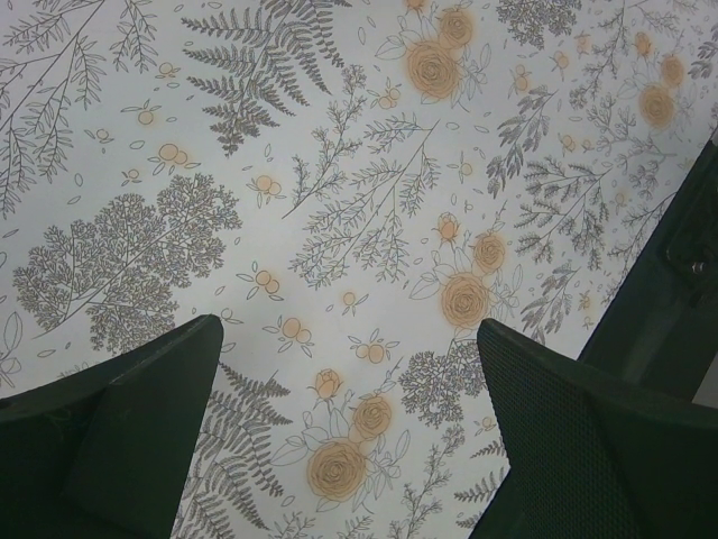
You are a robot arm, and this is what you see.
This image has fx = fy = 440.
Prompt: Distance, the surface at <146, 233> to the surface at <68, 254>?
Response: As the crow flies, the surface at <146, 233> to the surface at <68, 254> is 0.043 meters.

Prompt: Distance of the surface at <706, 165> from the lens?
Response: Along the camera's viewing axis, the surface at <706, 165> is 0.400 meters out.

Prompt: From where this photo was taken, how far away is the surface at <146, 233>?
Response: In this image, the depth of the surface at <146, 233> is roughly 0.261 meters.

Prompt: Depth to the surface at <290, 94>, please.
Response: From the lens, the surface at <290, 94> is about 0.290 meters away.

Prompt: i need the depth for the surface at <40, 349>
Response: Along the camera's viewing axis, the surface at <40, 349> is 0.243 meters out.

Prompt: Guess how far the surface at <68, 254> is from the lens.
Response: The range from the camera to the surface at <68, 254> is 0.249 meters.

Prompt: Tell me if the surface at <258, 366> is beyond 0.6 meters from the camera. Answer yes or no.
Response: No.

